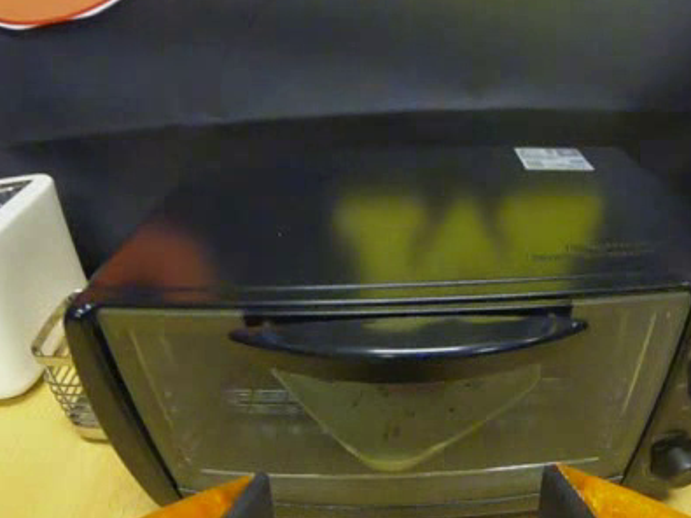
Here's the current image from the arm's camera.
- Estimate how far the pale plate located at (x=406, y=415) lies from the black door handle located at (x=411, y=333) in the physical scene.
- 6.1 centimetres
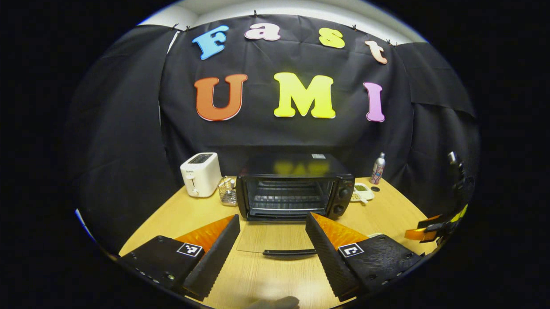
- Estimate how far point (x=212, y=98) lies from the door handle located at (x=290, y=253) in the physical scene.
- 79.6 centimetres
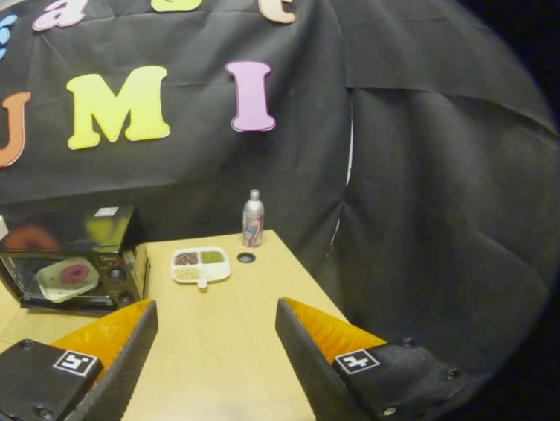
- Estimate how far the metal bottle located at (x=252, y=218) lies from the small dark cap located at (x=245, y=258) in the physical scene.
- 13.2 centimetres
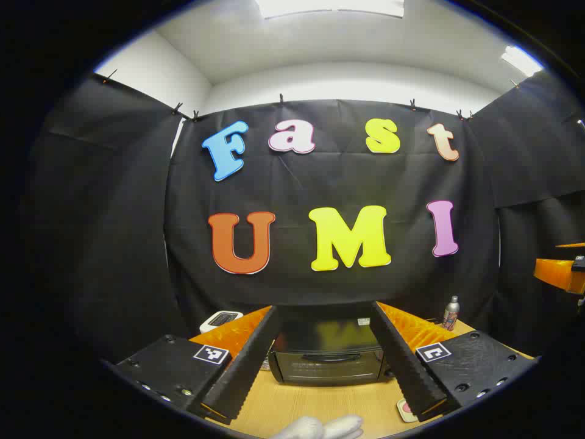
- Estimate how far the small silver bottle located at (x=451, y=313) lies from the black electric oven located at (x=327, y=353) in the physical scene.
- 50.1 centimetres
